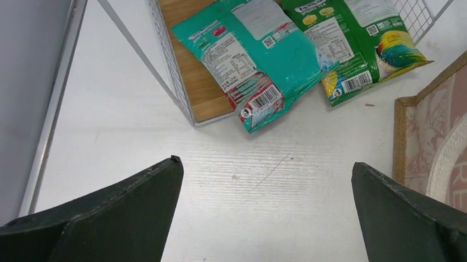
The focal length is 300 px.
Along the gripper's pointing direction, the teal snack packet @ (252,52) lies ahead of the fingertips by 21.8 centimeters.
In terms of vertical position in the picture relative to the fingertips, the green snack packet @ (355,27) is further up.
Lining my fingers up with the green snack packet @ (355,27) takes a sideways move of 10.1 centimeters to the right.
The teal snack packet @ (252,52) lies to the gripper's left.
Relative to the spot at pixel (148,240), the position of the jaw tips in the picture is higher.
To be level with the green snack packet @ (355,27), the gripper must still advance 25.8 centimeters.
